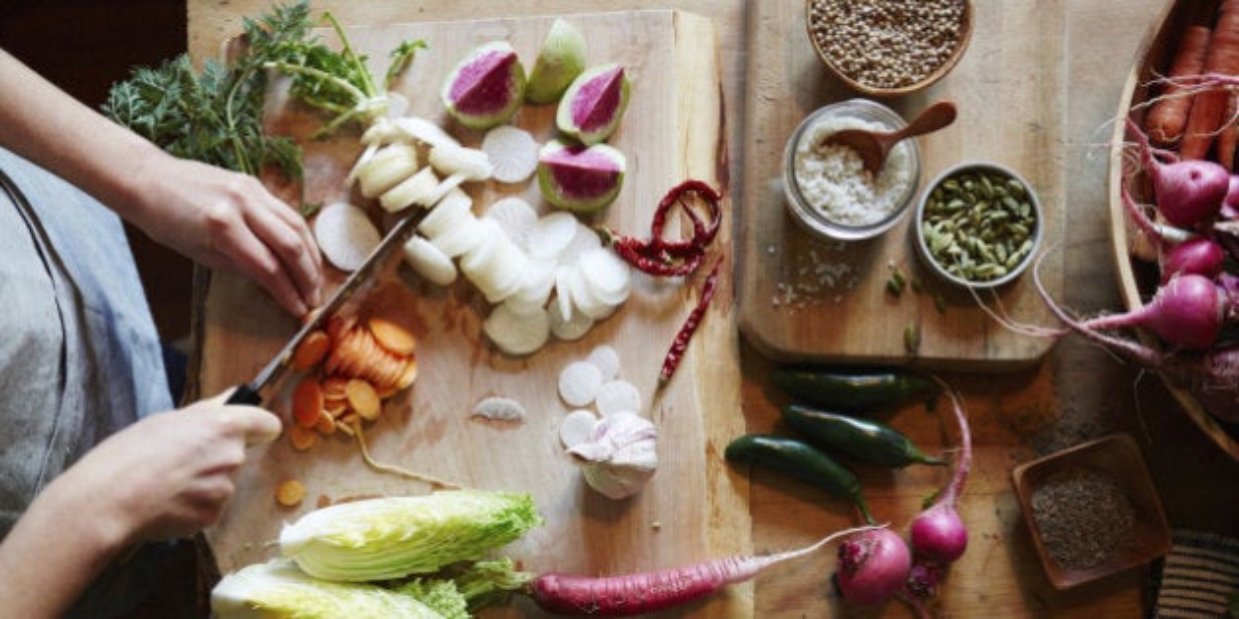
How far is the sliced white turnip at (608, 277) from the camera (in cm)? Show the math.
Endpoints: (595, 248), (619, 305)
Physical size ≈ 3.9 cm
Size in the image = √((619 − 595)² + (305 − 248)²) = 62 px
Focal length ≈ 1490 px
Distance = focal length × physical size / size in the image = 1490 × 3.9 / 62 = 93.7 cm
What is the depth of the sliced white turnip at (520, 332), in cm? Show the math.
Endpoints: (482, 328), (550, 328)
Physical size ≈ 4.4 cm
Size in the image = 550 − 482 = 68 px
Distance = focal length × physical size / size in the image = 1490 × 4.4 / 68 = 96.4 cm
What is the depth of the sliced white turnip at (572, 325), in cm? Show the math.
Endpoints: (548, 307), (594, 325)
Physical size ≈ 3.2 cm
Size in the image = √((594 − 548)² + (325 − 307)²) = 49 px
Distance = focal length × physical size / size in the image = 1490 × 3.2 / 49 = 97.3 cm
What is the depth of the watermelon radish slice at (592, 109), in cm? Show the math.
Endpoints: (591, 67), (591, 145)
Physical size ≈ 4.9 cm
Size in the image = 145 − 67 = 78 px
Distance = focal length × physical size / size in the image = 1490 × 4.9 / 78 = 93.6 cm
